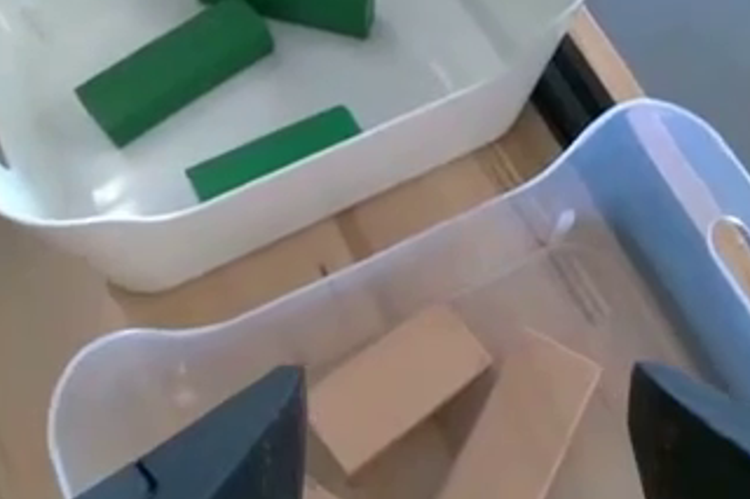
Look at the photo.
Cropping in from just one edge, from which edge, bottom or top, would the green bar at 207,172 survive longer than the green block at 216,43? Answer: Top.
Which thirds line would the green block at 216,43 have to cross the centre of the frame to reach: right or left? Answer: Right.
